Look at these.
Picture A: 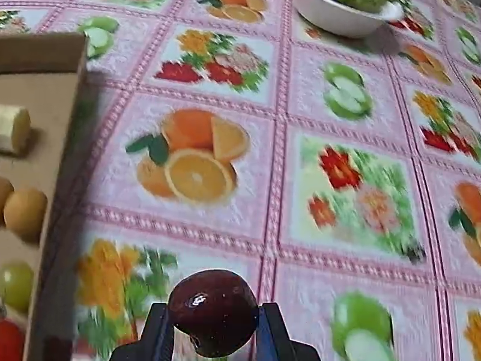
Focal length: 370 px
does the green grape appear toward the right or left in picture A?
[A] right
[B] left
[B]
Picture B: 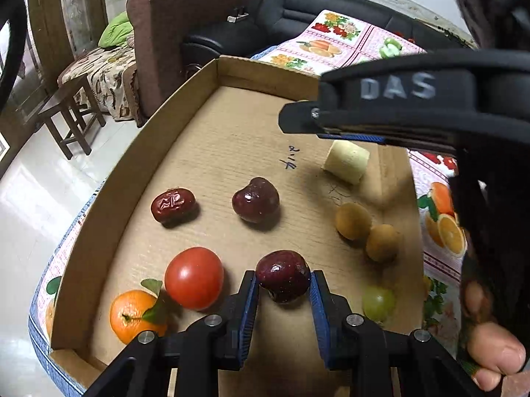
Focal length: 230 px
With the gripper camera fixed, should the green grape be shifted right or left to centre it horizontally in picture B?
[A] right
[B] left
[B]
